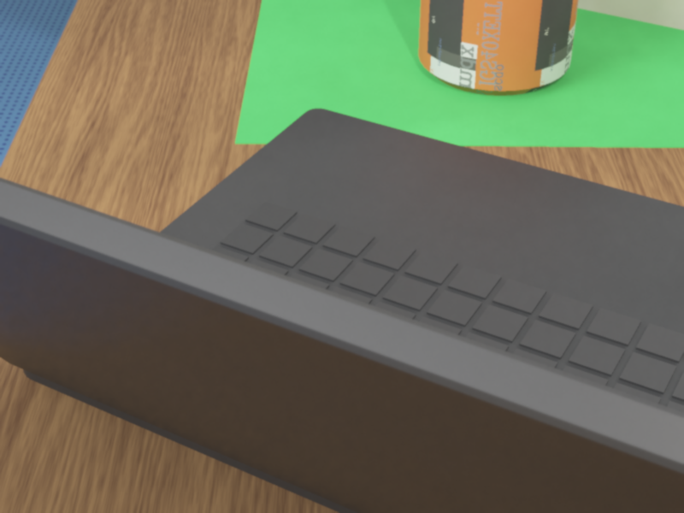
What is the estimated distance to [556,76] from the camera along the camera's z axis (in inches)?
23.93

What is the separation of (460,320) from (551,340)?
3.5cm

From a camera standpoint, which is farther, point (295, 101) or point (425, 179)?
point (295, 101)

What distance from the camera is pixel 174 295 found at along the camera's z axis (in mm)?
191

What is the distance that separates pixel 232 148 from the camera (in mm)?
564

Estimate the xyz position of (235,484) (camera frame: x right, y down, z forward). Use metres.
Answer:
(-0.036, 0.076, 0.386)

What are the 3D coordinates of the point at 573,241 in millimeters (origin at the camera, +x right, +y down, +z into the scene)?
(96, -6, 478)

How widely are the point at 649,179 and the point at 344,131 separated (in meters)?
0.15

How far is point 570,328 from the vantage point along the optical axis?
0.43m

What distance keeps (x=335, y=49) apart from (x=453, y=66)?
8.3 cm

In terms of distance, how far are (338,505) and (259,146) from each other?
0.788ft

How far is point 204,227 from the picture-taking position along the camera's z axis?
19.18 inches

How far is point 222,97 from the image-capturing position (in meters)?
0.61

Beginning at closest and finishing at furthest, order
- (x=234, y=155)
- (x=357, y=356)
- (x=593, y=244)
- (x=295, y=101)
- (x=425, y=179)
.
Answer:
(x=357, y=356), (x=593, y=244), (x=425, y=179), (x=234, y=155), (x=295, y=101)

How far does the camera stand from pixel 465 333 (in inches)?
16.93

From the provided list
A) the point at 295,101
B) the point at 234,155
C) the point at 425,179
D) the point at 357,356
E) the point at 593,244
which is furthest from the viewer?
the point at 295,101

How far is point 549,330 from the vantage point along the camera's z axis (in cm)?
43.0

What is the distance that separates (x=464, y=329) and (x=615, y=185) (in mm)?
146

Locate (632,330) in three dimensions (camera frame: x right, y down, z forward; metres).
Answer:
(0.108, 0.028, 0.430)

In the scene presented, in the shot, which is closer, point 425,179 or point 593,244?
point 593,244

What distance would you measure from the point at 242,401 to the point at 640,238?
0.870 feet

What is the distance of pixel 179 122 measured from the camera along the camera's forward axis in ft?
1.92
